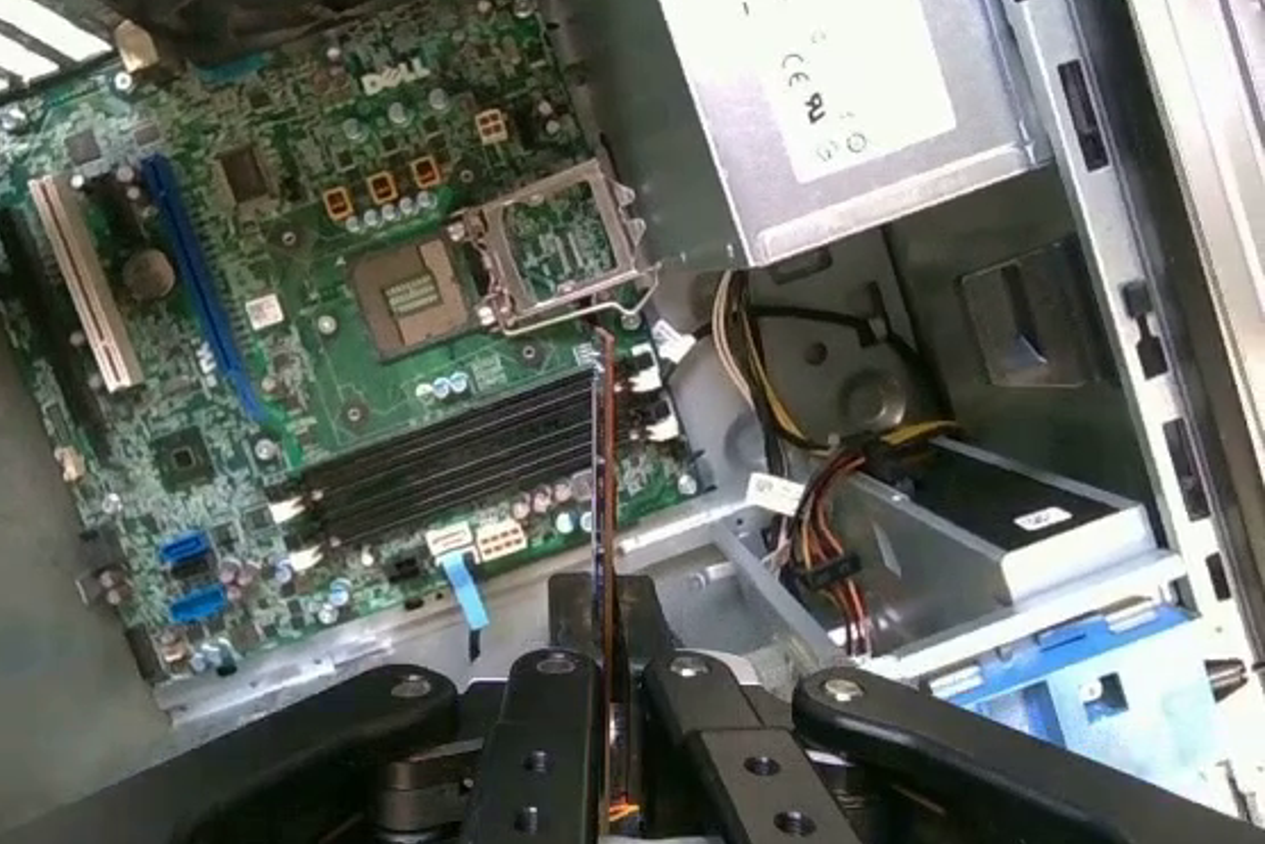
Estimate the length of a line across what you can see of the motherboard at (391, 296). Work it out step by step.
Real size ≈ 24.8 cm
Opposite edges: (39, 410), (628, 220)
Size in the image = sqrt((628 - 39)^2 + (410 - 220)^2) = 619 px
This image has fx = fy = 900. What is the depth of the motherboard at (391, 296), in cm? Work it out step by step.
Distance from the camera = focal length * real size / size in the image = 900 * 24.8 / 619 = 36.1 cm
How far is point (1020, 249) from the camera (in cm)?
26.3
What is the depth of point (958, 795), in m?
0.092
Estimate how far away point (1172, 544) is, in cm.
22.7
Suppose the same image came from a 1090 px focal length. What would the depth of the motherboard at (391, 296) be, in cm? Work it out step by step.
Distance from the camera = focal length * real size / size in the image = 1090 * 24.8 / 619 = 43.7 cm
